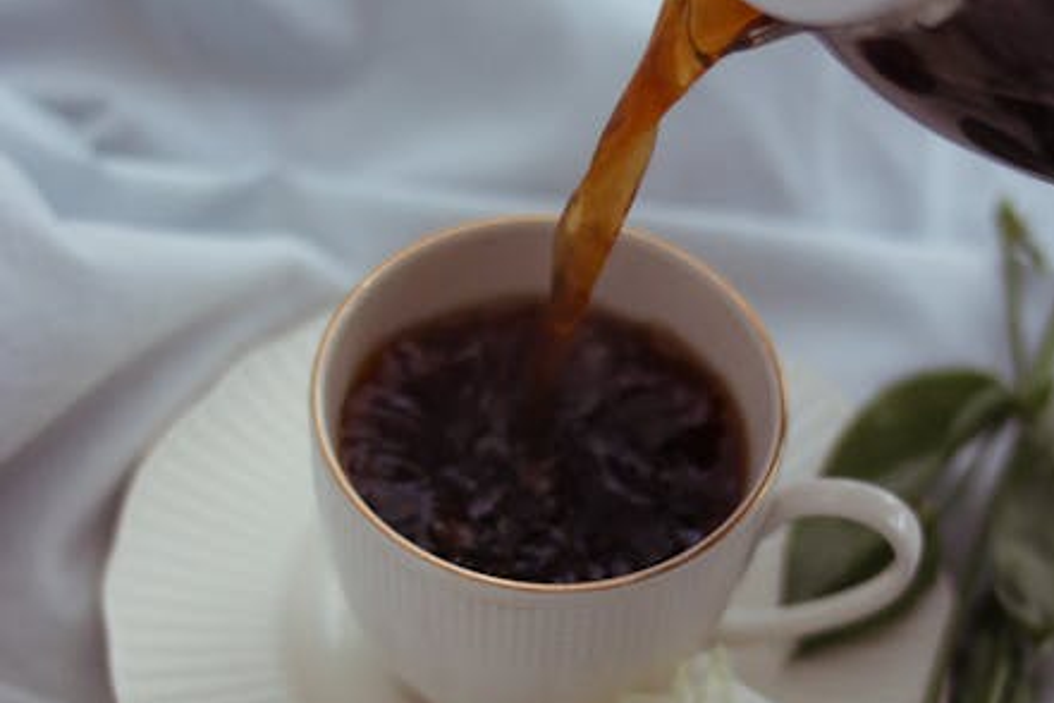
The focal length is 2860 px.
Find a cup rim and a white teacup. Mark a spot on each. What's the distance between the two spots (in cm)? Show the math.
Cup rim: at (515, 582), depth: about 48.5 cm
White teacup: at (574, 622), depth: about 48.6 cm
Offset across the image: about 1.2 cm
Depth offset = 48.6 - 48.5 = 0.1 cm
Straight-line distance = sqrt(offset across the image^2 + depth offset^2) = sqrt(1.2^2 + 0.1^2) = 1.2 cm
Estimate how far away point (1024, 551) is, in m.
0.560
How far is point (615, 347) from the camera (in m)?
0.534
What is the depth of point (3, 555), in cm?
55.2
